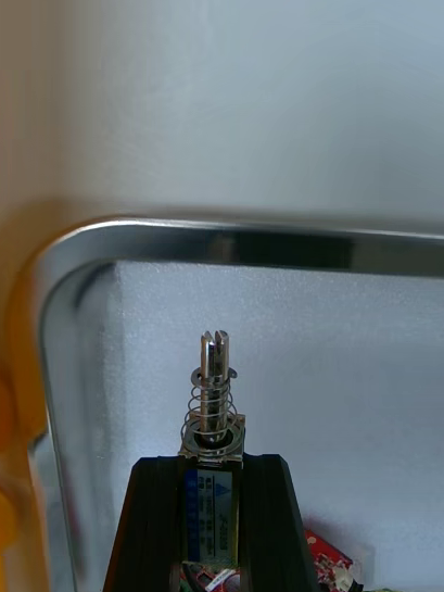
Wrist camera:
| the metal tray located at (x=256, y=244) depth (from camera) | 11.0 centimeters |
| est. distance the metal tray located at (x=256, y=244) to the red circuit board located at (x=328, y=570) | 15.4 centimeters |
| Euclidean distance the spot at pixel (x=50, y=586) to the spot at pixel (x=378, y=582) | 14.5 centimeters |
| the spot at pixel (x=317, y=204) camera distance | 13.4 centimeters |
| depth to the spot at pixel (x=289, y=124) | 12.3 centimeters |
